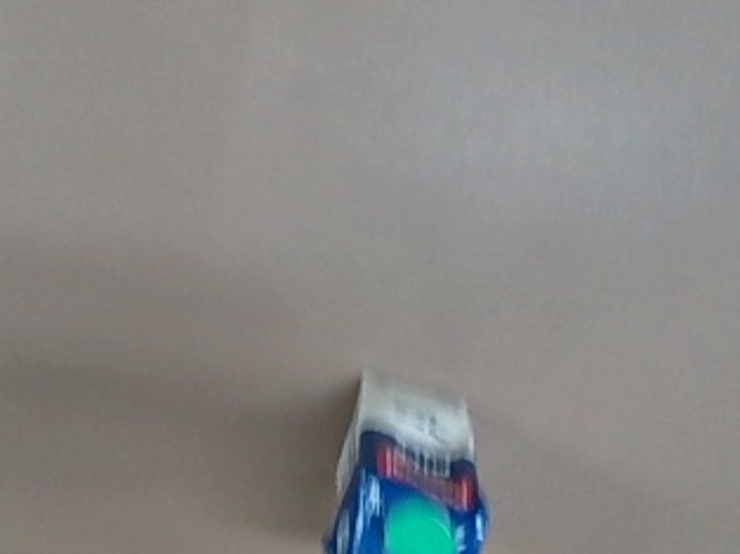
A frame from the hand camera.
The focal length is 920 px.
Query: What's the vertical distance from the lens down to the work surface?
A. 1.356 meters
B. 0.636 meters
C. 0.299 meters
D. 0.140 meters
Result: B.
